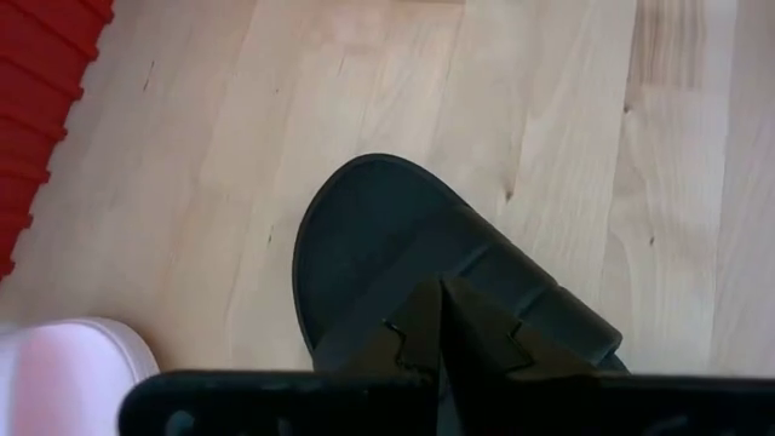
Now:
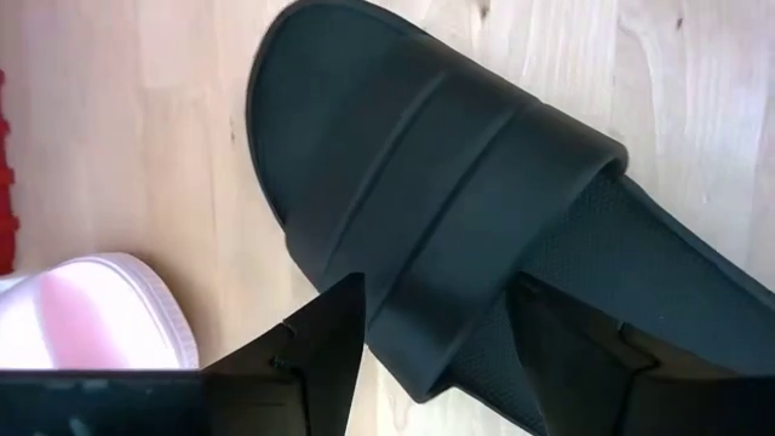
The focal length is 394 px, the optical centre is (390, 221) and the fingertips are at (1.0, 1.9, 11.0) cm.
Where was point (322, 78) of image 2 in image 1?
[372, 217]
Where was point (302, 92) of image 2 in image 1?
[352, 224]
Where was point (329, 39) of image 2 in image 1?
[385, 189]
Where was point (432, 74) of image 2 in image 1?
[479, 243]
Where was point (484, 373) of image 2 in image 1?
out of view
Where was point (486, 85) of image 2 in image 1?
[520, 261]
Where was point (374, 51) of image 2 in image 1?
[421, 207]
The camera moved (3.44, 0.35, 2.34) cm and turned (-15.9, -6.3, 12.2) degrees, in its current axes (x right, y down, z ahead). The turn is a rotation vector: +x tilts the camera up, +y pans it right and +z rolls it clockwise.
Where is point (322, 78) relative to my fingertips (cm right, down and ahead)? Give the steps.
Match in image 1: (372, 217)
Lens distortion: small
With the camera's turn undone = (372, 217) rotated by (15.9, 6.3, -12.2) degrees = (403, 105)
Shift in x = 403 - 322 = 81 px
Pixels from centre = 403 - 390 = 13 px
Depth = (focal length * move right - pixels from centre * move ahead) / shift = (394 * 3.44 - 13 * 2.34) / 81 = (1355.36 - 30.42) / 81 = 1324.94 / 81 = 16.4 cm
Right of the camera = (x - centre x) * depth / focal length = (322 - 390) * 16.4 / 394 = -2.8 cm
Down from the camera = (y - centre y) * depth / focal length = (78 - 221) * 16.4 / 394 = -6.0 cm
Offset = (right, down, depth) - fingertips = (-2.8, -6.0, 16.4) - (1.0, 1.9, 11.0) = (-3.8, -7.9, 5.4) cm
Between the fingers? no
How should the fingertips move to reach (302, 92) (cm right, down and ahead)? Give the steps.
Match in image 1: (352, 224)
Lens distortion: small
With the camera's turn undone = (352, 224) rotated by (15.9, 6.3, -12.2) degrees = (384, 117)
Shift in x = 384 - 302 = 82 px
Pixels from centre = 384 - 390 = -6 px
Depth = (focal length * move right - pixels from centre * move ahead) / shift = (394 * 3.44 - (-6) * 2.34) / 82 = (1355.36 - (-14.04)) / 82 = 1369.4 / 82 = 16.7 cm
Right of the camera = (x - centre x) * depth / focal length = (302 - 390) * 16.7 / 394 = -3.7 cm
Down from the camera = (y - centre y) * depth / focal length = (92 - 221) * 16.7 / 394 = -5.5 cm
Offset = (right, down, depth) - fingertips = (-3.7, -5.5, 16.7) - (1.0, 1.9, 11.0) = (-4.7, -7.4, 5.7) cm
Between the fingers? no
